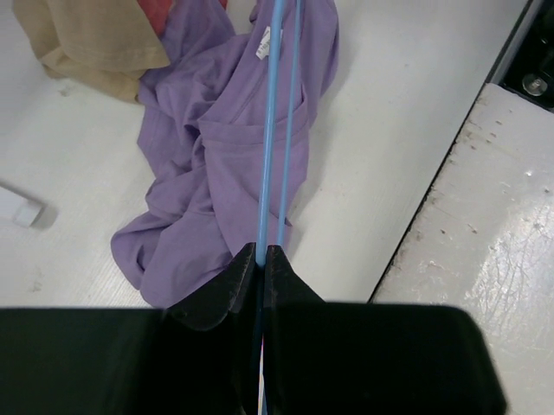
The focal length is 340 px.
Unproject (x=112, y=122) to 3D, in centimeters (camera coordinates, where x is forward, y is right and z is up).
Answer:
(41.0, -19.7, 11.1)

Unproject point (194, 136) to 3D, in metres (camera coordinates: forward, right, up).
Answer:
(0.387, -0.091, 0.088)

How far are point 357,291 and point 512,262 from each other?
181mm

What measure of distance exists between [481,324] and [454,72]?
0.303m

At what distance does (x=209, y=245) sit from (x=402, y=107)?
0.926ft

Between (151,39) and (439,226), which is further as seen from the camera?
(439,226)

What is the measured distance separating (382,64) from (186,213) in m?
0.300

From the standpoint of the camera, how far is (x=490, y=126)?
1.328ft

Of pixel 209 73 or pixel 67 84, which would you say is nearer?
pixel 209 73

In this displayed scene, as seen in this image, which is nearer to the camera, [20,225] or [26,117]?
[20,225]

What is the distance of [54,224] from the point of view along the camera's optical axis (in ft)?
1.280

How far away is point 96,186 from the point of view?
0.397m

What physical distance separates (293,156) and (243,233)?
9.6cm

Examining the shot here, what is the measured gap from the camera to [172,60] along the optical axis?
0.395m

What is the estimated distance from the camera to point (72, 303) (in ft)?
1.233

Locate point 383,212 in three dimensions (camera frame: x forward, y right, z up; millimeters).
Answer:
(390, 126, 1)

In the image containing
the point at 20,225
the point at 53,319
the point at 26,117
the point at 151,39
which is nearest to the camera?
the point at 53,319

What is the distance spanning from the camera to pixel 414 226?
1.269 ft

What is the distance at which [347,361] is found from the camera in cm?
3.6

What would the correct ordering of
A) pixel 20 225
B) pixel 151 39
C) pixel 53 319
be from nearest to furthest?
pixel 53 319 → pixel 151 39 → pixel 20 225

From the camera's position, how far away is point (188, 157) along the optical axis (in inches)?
15.23

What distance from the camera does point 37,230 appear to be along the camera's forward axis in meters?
0.389

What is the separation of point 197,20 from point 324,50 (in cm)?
16.1
